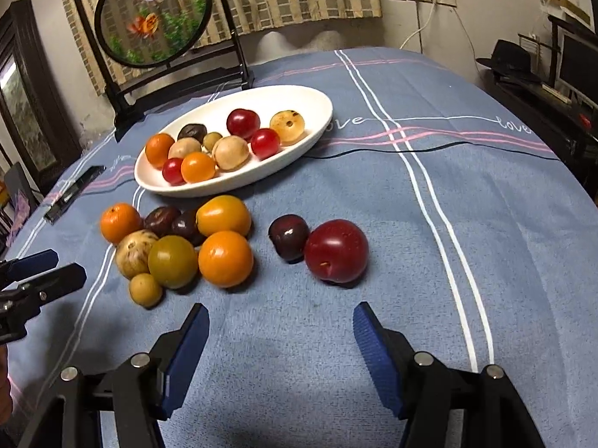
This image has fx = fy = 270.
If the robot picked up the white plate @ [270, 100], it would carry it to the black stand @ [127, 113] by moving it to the left in the frame.
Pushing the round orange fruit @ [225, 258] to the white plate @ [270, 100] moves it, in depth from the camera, farther
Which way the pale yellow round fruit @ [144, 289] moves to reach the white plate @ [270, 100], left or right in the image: right.
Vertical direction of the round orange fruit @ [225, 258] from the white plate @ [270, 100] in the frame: down
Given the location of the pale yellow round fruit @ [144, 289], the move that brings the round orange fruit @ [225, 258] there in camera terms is 6.5 cm left, 2.4 cm down and 1.0 cm forward.
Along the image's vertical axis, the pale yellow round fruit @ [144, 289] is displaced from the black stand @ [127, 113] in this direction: down.
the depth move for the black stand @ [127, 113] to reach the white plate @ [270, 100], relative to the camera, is closer
